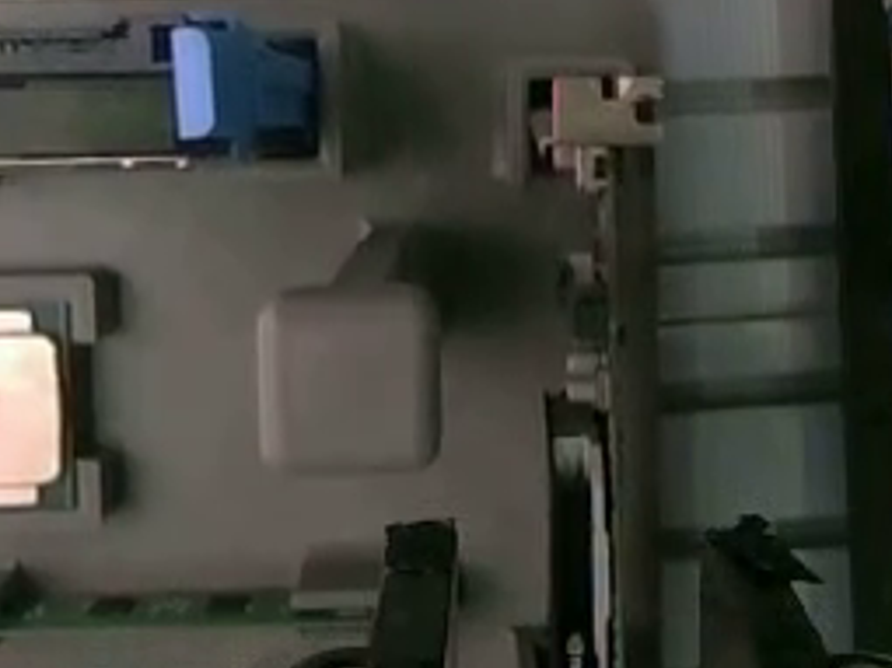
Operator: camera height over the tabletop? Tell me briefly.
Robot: The camera is 36.6 cm above the tabletop.
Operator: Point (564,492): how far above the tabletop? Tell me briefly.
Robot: Point (564,492) is 7.8 cm above the tabletop.
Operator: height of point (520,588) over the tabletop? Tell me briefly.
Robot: Relative to the tabletop, the height of point (520,588) is 0.0 cm.
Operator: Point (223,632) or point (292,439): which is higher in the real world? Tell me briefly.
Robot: Of point (223,632) and point (292,439), point (292,439) is higher.
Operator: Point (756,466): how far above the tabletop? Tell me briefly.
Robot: Relative to the tabletop, the height of point (756,466) is 0.0 cm.
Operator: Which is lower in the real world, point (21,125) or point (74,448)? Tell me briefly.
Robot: Of point (21,125) and point (74,448), point (74,448) is lower.
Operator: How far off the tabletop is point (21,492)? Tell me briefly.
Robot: Measured up from the tabletop, point (21,492) is at 2.0 cm.
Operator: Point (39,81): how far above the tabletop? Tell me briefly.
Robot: Measured up from the tabletop, point (39,81) is at 15.6 cm.
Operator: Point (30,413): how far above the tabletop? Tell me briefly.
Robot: Relative to the tabletop, the height of point (30,413) is 2.2 cm.
